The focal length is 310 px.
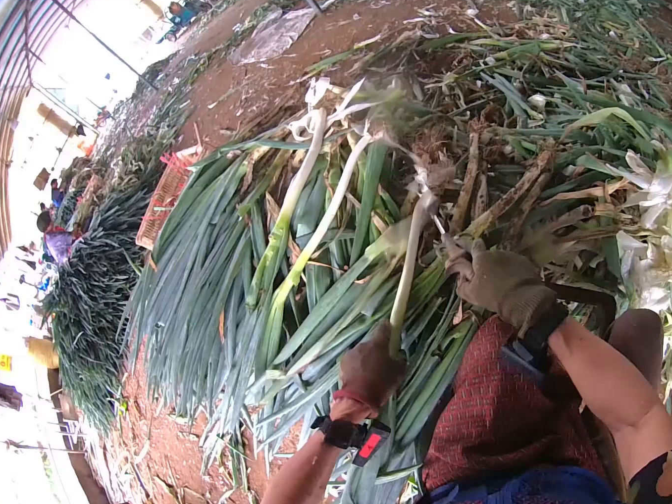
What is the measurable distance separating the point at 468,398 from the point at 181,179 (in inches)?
64.31

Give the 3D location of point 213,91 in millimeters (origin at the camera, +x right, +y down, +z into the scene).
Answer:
(-1204, -1479, 2411)

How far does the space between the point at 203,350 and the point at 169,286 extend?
0.641 ft

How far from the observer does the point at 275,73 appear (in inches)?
76.35

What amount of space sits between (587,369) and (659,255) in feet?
1.416

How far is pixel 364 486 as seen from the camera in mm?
358

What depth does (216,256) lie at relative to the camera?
0.685 meters

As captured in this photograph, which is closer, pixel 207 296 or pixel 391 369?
pixel 391 369

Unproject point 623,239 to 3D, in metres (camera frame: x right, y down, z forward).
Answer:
(0.518, -0.032, 0.373)

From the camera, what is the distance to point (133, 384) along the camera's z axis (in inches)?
58.08

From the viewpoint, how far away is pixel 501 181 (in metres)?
0.617

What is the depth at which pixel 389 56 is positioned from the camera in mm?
1395

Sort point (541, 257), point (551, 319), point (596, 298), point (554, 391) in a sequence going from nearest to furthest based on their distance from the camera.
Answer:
point (551, 319)
point (554, 391)
point (596, 298)
point (541, 257)

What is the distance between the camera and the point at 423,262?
0.520m

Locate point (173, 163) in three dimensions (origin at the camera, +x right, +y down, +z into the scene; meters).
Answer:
(-0.899, -0.480, 1.448)

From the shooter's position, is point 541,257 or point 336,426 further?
point 541,257

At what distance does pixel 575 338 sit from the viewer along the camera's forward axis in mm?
241

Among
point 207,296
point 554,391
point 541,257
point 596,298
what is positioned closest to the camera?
point 554,391

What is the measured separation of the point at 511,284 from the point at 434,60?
1.367m

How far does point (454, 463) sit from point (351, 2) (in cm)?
282.0

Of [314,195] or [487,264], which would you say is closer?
[487,264]

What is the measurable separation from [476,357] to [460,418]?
9.1 centimetres

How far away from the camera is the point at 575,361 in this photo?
0.238 meters
